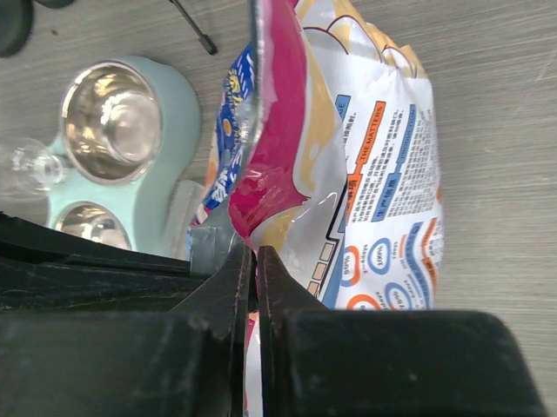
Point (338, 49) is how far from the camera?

15.5cm

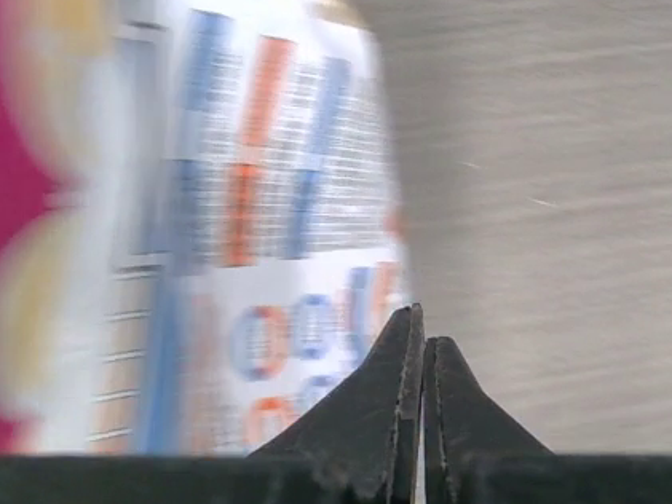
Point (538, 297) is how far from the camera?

41.1cm

